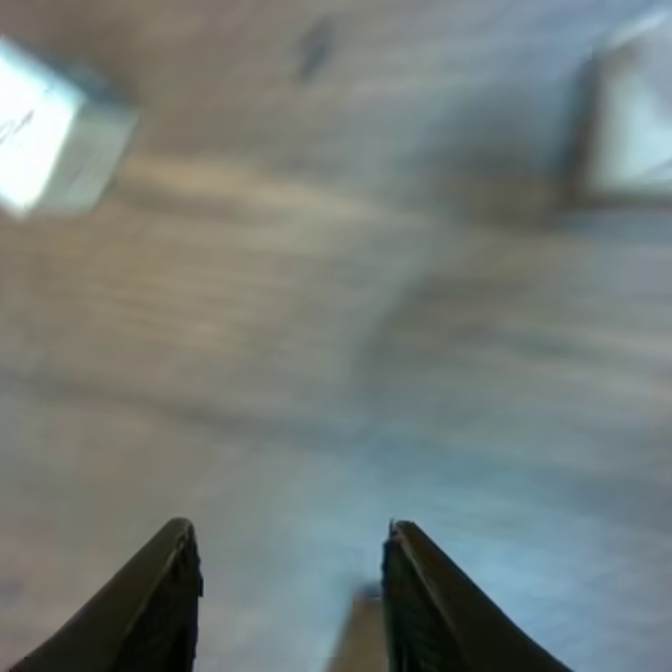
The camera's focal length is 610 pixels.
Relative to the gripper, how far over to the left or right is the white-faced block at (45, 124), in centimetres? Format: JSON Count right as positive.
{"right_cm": -6.0}
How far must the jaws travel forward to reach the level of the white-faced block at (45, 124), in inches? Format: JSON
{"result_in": 3.4}
